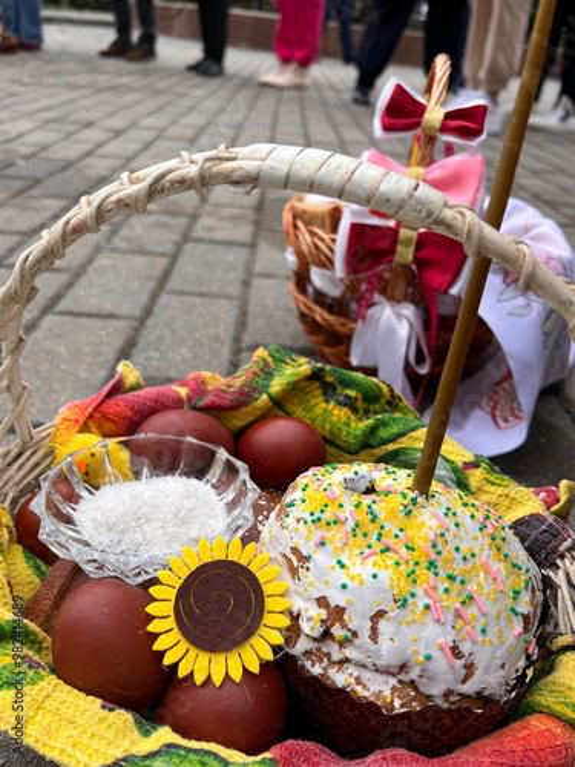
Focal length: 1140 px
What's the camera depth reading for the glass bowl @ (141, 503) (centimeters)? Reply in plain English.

Looks like 52.6 cm.

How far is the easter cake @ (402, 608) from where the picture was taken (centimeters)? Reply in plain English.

Approximately 46.0 cm.

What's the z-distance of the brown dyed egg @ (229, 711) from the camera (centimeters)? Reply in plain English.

Looks like 45.5 cm.

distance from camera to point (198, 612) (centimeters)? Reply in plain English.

About 47.2 cm from the camera.

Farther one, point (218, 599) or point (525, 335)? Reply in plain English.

It would be point (525, 335).

